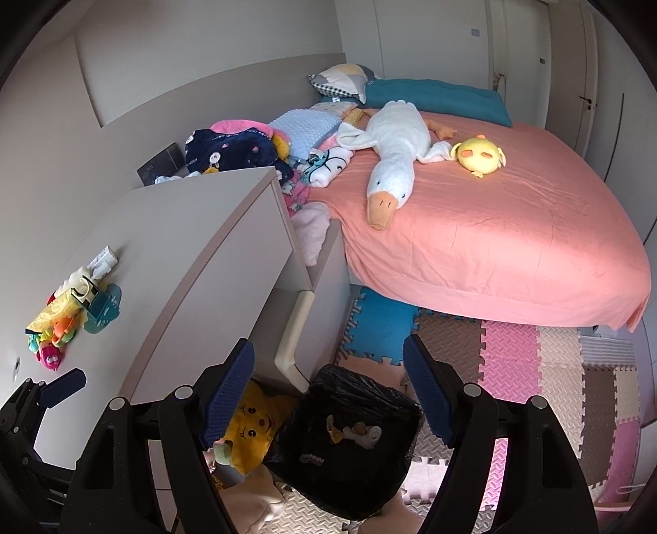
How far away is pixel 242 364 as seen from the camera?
0.319 ft

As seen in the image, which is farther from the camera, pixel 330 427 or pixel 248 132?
pixel 330 427

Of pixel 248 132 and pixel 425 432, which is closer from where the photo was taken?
pixel 248 132

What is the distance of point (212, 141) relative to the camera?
0.591m

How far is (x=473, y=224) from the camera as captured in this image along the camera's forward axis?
2.114 feet

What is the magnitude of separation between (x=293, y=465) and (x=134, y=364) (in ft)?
1.992

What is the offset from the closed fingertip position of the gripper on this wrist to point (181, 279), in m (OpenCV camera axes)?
(-0.158, -0.033, 0.106)

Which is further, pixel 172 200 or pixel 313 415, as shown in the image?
pixel 313 415

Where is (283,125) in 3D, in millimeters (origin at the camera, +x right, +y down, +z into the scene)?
(-182, -601, 866)

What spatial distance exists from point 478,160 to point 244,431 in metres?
1.249

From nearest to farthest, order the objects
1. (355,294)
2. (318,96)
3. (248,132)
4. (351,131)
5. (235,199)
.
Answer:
1. (235,199)
2. (248,132)
3. (351,131)
4. (355,294)
5. (318,96)

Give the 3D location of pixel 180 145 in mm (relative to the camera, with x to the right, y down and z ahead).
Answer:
(-484, -428, 637)

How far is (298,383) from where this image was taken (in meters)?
0.605

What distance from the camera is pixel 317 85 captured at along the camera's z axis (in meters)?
1.364

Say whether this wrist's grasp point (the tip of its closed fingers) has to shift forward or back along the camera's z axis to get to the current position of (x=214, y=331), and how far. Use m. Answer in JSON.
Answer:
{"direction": "forward", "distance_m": 0.163}

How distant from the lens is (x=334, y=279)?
771 millimetres

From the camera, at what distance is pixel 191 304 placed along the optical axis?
9.85 inches

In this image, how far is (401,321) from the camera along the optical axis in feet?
3.222

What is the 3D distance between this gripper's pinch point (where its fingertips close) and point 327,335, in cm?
66.6

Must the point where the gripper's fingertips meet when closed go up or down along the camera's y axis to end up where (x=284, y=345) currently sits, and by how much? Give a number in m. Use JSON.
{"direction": "down", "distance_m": 0.111}

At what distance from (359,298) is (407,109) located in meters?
0.892

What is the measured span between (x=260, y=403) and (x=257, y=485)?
0.301 meters

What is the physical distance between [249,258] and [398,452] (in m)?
0.689

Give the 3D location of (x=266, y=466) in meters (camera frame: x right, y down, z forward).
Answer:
(-0.161, 0.492, 0.505)

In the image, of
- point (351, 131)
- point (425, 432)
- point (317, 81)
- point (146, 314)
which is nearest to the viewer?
point (146, 314)

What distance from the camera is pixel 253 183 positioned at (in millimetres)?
340

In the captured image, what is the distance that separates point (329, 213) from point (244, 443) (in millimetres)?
774
